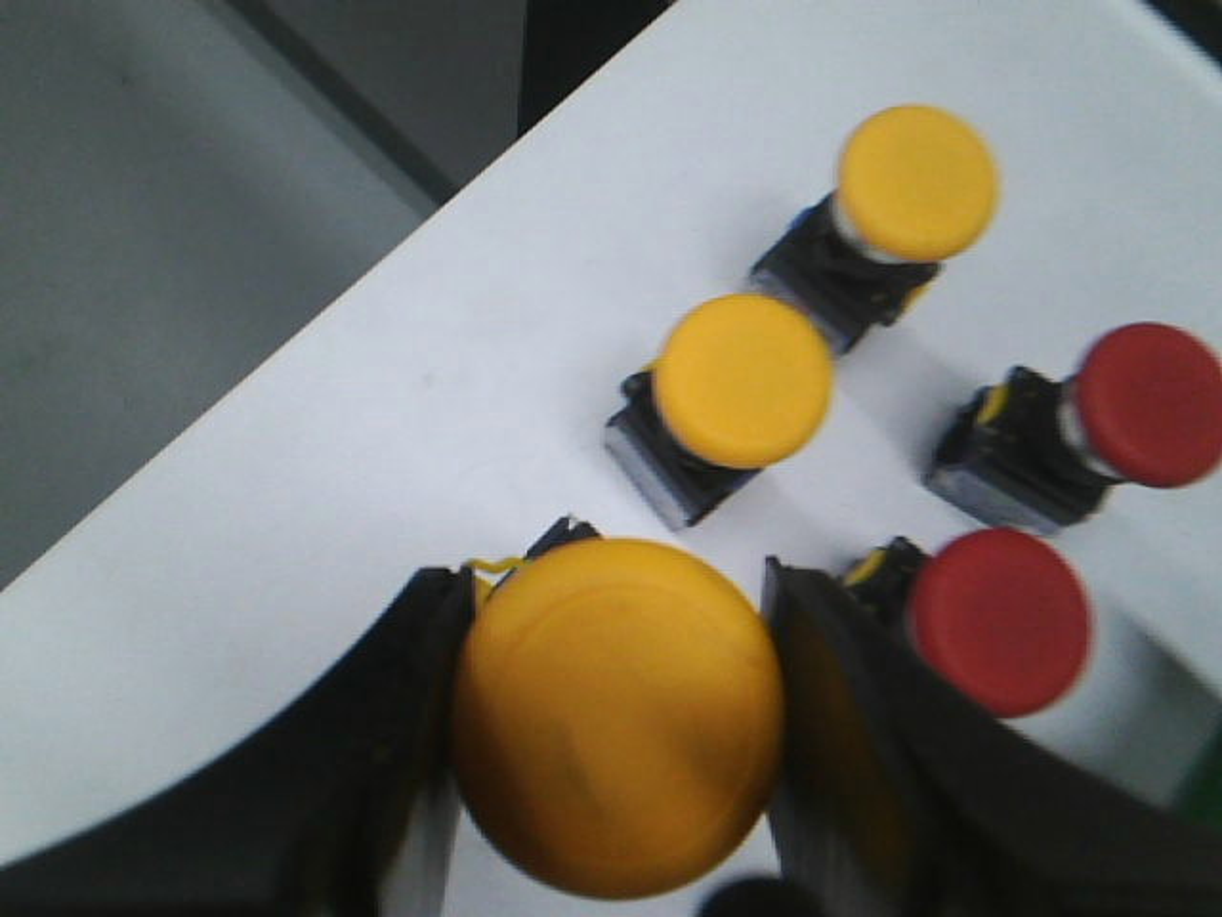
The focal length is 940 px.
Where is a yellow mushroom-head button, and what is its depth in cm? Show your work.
Position in the image: (919, 172)
Edge pixels: (845, 147), (988, 219)
Size in the image = sqrt((988 - 845)^2 + (219 - 147)^2) = 160 px
True size ≈ 3.6 cm
Distance from the camera = focal length * true size / size in the image = 940 * 3.6 / 160 = 21.1 cm
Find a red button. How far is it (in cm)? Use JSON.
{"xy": [999, 616], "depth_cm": 19.1}
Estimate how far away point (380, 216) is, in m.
1.064
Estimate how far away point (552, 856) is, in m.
0.098
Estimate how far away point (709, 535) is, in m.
0.264
